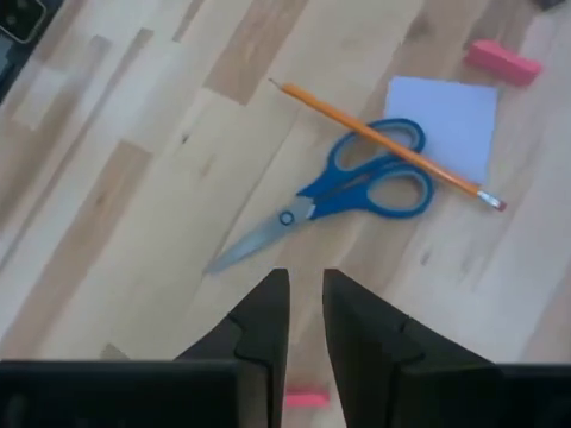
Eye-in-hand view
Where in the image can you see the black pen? Not in frame
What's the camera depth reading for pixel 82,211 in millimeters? 336 millimetres
